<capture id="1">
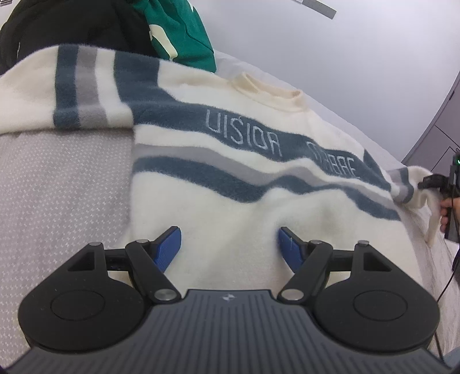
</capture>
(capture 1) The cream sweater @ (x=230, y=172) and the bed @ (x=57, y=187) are 18.8 centimetres apart.
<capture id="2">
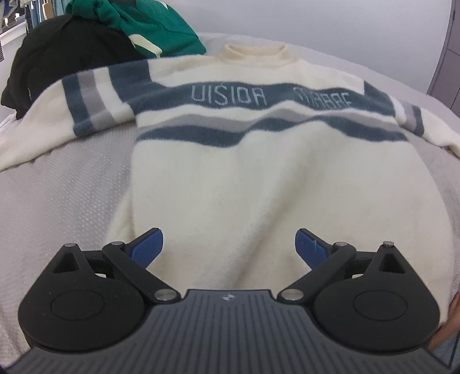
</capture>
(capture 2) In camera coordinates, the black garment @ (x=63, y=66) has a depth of 29.6 centimetres.
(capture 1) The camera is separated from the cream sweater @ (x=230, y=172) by 24.1 centimetres.
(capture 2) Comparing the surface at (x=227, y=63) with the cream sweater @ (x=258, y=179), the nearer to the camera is the cream sweater @ (x=258, y=179).
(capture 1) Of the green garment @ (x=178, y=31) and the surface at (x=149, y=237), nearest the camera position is the surface at (x=149, y=237).
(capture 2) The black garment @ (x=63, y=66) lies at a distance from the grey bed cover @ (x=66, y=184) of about 27.9 centimetres.
